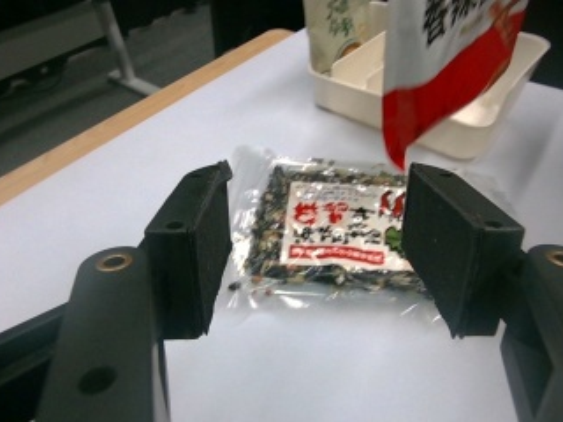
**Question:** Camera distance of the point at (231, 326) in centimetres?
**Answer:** 29.0 cm.

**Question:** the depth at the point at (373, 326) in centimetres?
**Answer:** 28.4 cm.

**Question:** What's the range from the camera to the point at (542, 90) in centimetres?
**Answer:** 50.5 cm.

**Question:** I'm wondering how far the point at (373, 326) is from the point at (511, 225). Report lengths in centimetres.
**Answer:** 22.6 cm.

